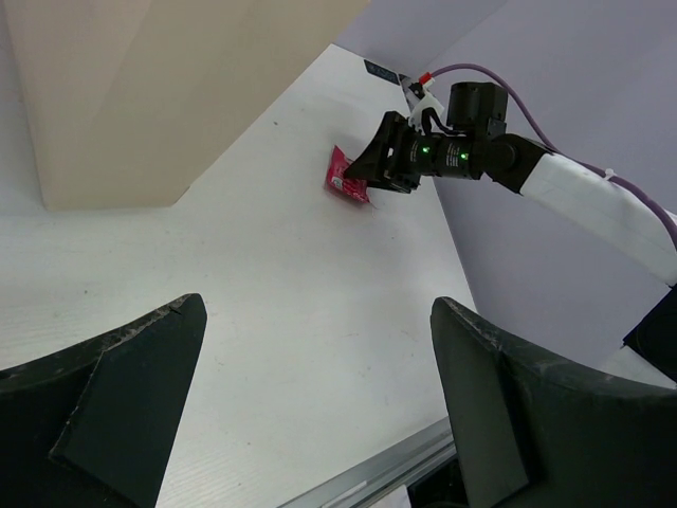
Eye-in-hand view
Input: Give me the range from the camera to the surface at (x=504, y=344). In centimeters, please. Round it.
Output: 9 centimeters.
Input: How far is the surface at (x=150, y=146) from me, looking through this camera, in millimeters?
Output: Looks like 336 millimeters.
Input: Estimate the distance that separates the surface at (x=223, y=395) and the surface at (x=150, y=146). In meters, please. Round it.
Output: About 0.25 meters, straight-line.
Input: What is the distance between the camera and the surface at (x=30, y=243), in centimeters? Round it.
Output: That's 36 centimeters.
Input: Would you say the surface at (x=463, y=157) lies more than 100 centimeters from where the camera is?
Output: Nope
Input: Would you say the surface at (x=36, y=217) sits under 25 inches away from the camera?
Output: Yep
